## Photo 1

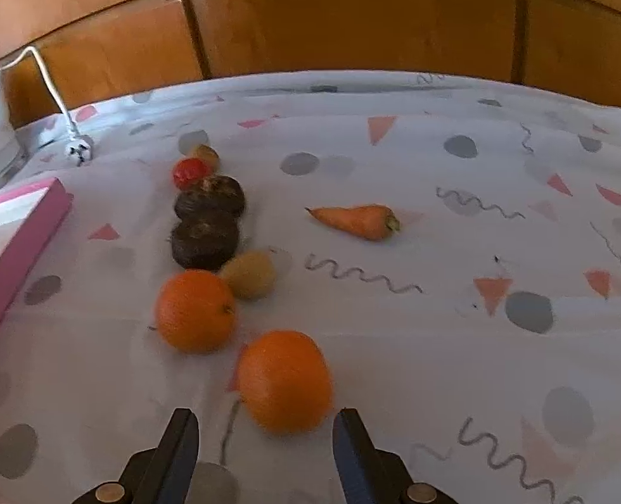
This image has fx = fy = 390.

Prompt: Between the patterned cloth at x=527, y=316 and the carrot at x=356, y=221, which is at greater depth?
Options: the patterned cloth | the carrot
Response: the carrot

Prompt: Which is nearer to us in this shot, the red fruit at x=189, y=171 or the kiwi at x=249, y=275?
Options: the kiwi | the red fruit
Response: the kiwi

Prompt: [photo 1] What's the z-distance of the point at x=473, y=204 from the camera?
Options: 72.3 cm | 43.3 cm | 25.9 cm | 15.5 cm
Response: 25.9 cm

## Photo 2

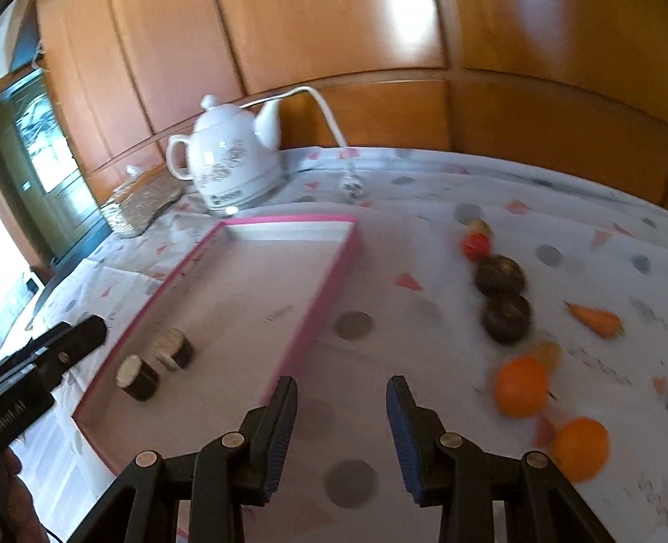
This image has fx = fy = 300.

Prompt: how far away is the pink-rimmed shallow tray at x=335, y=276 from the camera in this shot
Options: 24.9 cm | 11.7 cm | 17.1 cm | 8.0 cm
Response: 24.9 cm

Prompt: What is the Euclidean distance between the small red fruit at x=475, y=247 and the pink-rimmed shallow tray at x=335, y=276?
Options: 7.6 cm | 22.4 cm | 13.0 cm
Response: 13.0 cm

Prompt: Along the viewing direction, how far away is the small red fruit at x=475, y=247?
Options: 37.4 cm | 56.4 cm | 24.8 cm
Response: 24.8 cm

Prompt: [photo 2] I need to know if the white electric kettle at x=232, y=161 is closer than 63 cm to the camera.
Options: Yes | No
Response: Yes

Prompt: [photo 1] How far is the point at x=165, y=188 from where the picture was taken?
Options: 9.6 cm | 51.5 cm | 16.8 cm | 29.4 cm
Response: 29.4 cm

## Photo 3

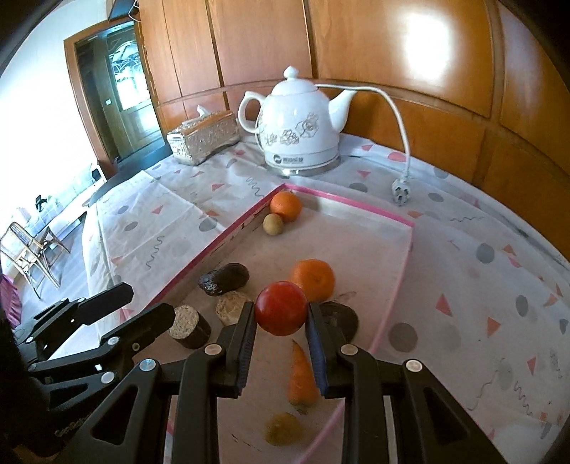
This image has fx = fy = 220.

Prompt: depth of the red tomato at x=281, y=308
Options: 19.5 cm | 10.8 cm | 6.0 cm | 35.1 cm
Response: 10.8 cm

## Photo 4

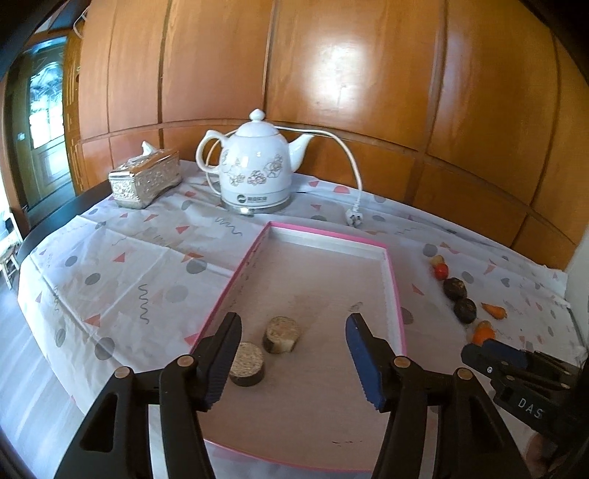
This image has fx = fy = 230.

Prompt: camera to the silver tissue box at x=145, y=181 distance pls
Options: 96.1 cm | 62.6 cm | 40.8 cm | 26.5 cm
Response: 40.8 cm

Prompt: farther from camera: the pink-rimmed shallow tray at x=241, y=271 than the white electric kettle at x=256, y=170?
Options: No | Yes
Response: No

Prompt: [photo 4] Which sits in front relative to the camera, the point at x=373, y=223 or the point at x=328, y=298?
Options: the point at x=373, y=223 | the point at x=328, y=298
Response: the point at x=328, y=298

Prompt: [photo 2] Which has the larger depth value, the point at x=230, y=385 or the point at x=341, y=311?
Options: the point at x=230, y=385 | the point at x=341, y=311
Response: the point at x=341, y=311

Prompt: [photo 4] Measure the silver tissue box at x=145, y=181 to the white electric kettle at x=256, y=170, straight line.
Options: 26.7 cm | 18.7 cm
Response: 26.7 cm

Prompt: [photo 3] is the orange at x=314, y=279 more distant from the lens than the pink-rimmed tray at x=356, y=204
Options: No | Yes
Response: No

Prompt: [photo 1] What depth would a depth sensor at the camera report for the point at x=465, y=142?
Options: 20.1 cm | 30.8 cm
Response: 30.8 cm

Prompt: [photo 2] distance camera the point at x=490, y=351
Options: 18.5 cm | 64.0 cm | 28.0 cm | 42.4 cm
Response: 18.5 cm

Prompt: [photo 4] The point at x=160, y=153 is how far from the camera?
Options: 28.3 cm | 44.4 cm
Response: 44.4 cm

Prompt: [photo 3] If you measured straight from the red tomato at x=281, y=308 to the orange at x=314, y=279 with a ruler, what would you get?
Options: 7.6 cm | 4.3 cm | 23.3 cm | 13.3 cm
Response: 7.6 cm

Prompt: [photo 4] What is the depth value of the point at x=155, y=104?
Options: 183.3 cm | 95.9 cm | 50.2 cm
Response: 50.2 cm

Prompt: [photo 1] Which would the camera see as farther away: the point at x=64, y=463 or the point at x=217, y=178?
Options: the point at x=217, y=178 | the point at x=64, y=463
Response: the point at x=217, y=178

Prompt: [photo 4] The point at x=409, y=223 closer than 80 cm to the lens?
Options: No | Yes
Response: Yes

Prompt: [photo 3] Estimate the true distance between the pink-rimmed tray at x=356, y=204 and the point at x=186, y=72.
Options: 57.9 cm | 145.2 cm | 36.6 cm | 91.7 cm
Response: 91.7 cm

